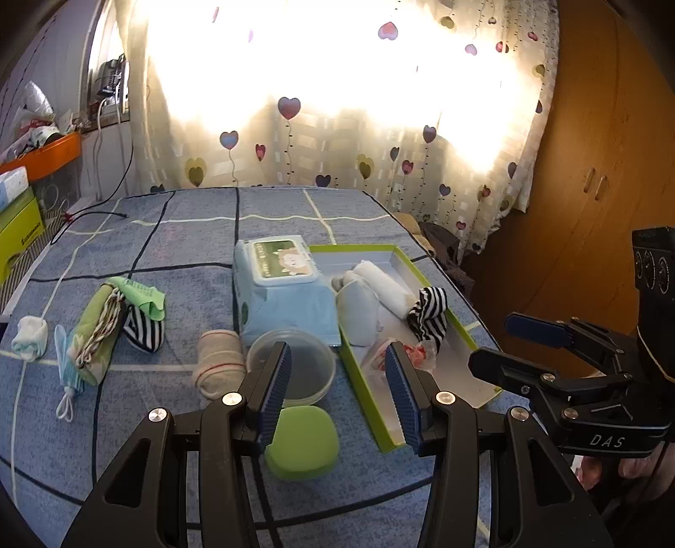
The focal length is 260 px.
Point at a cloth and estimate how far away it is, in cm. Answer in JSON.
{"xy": [148, 299], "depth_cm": 22.4}
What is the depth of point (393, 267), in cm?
42.3
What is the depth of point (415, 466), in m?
0.184
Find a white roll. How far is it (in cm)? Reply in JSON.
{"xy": [395, 297], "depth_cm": 33.2}
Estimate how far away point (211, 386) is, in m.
0.176
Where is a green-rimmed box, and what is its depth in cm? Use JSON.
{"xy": [451, 373], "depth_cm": 27.5}
